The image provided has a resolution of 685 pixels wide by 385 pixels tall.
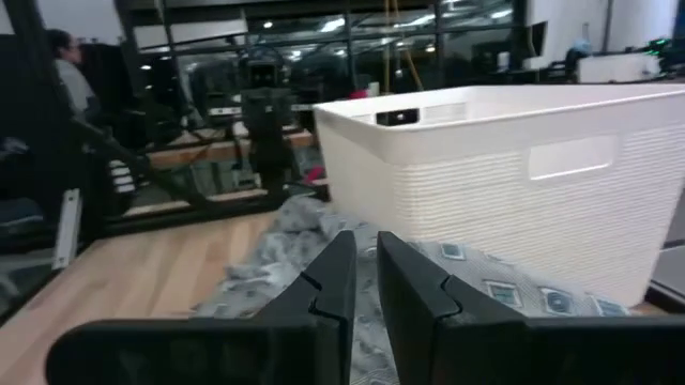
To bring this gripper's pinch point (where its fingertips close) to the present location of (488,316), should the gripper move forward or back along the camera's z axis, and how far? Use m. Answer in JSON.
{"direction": "back", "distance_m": 0.049}

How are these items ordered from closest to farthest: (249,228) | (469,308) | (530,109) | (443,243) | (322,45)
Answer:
(469,308), (443,243), (530,109), (249,228), (322,45)

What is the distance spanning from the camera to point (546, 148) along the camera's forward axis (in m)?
0.256

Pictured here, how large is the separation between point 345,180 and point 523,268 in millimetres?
233

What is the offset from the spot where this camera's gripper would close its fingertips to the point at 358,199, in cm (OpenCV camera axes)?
(0.7, -1.1, 26.6)

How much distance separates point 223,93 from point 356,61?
14.057 ft

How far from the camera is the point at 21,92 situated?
24.90 inches

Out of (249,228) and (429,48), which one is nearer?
(249,228)

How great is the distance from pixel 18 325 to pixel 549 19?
5.277 m

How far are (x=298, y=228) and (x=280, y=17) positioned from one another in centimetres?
443.9

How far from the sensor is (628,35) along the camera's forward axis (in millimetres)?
4075

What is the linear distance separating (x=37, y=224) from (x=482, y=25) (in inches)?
198.32

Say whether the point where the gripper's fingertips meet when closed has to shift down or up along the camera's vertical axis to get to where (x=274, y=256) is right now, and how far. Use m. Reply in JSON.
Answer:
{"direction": "down", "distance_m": 0.070}

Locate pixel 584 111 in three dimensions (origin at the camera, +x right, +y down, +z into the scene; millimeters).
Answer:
(177, -58, 251)

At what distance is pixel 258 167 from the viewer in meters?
0.719

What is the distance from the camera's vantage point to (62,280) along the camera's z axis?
0.541 meters

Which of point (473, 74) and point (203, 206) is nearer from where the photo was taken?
point (203, 206)

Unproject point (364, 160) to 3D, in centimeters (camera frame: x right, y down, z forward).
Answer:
(2.1, -2.8, 31.3)

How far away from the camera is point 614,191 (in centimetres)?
29.0

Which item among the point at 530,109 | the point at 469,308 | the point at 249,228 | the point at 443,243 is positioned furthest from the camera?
the point at 249,228

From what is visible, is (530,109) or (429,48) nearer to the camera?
(530,109)

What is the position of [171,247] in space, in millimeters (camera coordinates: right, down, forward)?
(-302, 99, 618)

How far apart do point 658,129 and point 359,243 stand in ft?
0.846

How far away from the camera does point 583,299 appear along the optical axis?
21.0 centimetres

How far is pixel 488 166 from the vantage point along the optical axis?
249 mm

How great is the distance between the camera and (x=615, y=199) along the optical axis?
29.4 cm

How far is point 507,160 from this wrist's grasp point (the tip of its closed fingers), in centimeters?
18.4
